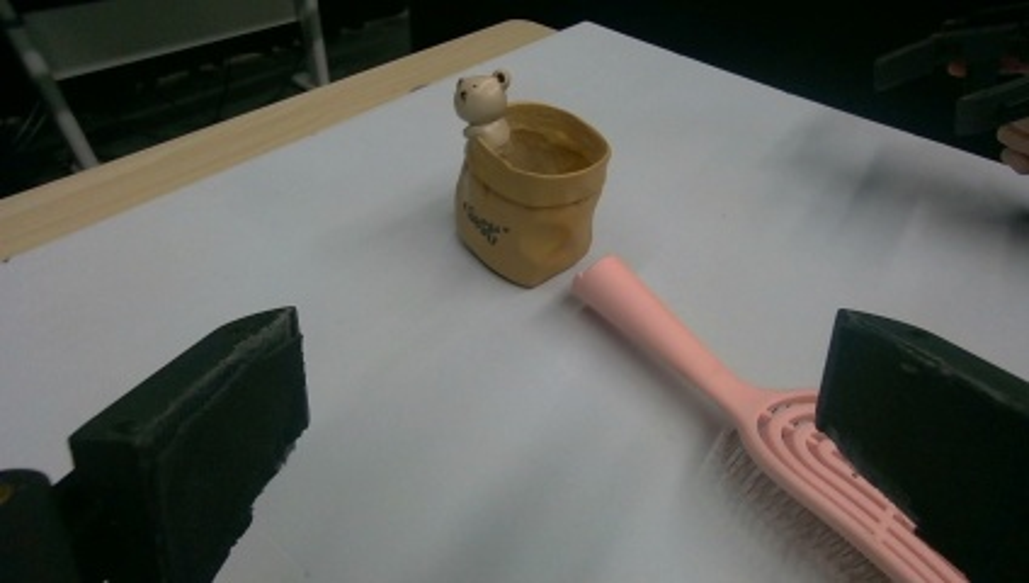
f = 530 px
Sliding the pink vented hairbrush straight sideways out of the frame, which way is the shorter trip, left or right? right
Reading the image line by line, starting at the top like a page of text, which of the pink vented hairbrush or the handle comes earlier? the handle
Someone faces the lens and wants the pink vented hairbrush. Starting from the handle, which way should they reach, their left or right? left
